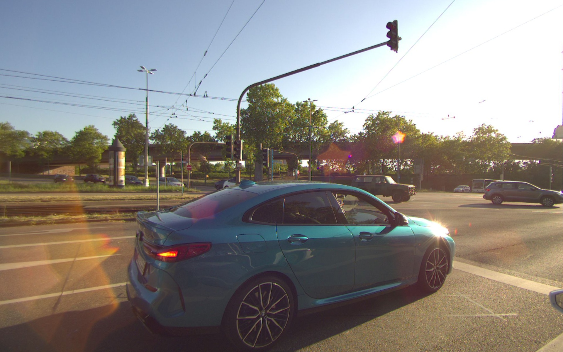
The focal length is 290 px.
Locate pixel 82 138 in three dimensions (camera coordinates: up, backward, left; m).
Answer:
(9.83, -73.54, 51.18)

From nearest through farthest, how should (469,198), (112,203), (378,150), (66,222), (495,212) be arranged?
(66,222) → (495,212) → (112,203) → (469,198) → (378,150)

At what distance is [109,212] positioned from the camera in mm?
11781

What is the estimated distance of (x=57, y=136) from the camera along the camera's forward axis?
79734 mm

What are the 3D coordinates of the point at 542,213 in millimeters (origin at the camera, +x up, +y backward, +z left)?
(-1540, -13070, -11708)

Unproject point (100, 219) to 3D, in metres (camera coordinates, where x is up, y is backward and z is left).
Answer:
(-1.33, -9.76, 6.19)

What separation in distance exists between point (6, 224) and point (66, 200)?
998cm

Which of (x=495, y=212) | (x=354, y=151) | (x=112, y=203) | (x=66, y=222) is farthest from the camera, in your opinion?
(x=354, y=151)

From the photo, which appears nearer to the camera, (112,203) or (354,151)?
(112,203)

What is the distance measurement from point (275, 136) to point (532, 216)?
161 feet

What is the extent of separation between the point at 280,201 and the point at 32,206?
1556 centimetres

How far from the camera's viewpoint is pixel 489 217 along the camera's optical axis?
37.3 ft

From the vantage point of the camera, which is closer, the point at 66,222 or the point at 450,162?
the point at 66,222

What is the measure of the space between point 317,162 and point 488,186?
58541 millimetres

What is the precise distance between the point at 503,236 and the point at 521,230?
1.62m

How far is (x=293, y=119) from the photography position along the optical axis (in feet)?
179

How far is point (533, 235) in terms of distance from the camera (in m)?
8.12

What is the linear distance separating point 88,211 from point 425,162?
68.4 meters

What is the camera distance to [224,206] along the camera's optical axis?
257 centimetres

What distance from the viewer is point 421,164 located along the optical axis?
66.3m

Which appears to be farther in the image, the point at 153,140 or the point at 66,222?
the point at 153,140

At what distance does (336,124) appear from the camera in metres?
77.1

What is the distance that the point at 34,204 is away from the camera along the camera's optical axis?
1444cm
